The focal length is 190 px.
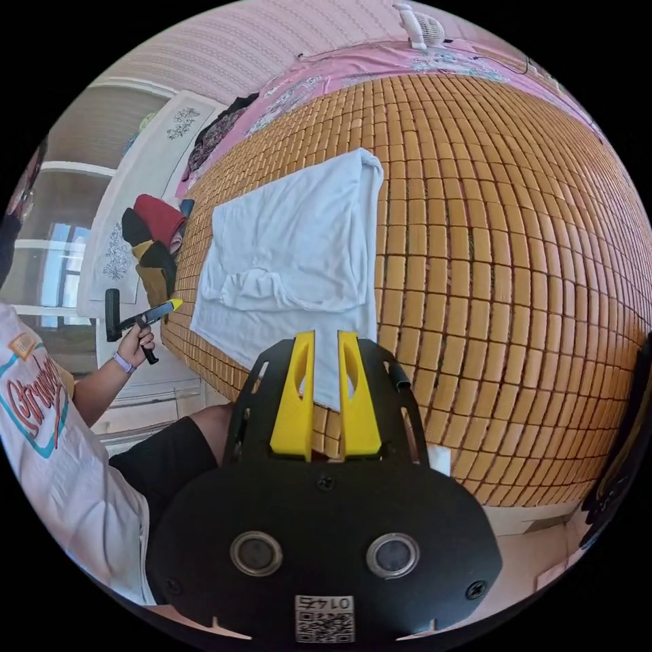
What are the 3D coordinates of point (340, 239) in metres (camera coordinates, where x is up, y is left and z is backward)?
(0.117, -0.019, -0.227)

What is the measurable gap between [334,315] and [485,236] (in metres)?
0.197

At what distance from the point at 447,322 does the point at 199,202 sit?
864 mm

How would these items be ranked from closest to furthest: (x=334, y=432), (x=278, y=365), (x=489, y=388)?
1. (x=278, y=365)
2. (x=489, y=388)
3. (x=334, y=432)

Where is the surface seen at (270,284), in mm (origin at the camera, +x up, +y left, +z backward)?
(73, 88, -290)

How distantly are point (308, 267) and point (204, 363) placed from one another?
358mm

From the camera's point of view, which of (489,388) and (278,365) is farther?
(489,388)

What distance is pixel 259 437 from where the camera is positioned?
0.060 meters

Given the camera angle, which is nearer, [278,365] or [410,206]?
[278,365]

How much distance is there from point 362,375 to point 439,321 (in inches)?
5.25

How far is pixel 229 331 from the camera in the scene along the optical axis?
1.139ft

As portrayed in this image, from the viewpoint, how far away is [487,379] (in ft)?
0.470

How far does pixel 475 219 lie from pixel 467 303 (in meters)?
0.097

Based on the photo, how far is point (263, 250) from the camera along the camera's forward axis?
307 mm

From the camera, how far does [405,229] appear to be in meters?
0.188

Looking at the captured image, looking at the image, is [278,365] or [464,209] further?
[464,209]

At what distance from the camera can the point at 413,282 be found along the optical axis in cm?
18.5

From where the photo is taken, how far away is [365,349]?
0.099m

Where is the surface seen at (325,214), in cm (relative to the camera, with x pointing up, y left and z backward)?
(16.6, 0.1, -24.2)

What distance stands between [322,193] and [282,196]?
0.094m

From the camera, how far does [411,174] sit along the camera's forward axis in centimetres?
18.1

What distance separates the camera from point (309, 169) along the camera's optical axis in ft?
0.874

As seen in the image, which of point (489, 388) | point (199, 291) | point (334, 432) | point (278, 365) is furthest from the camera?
point (199, 291)
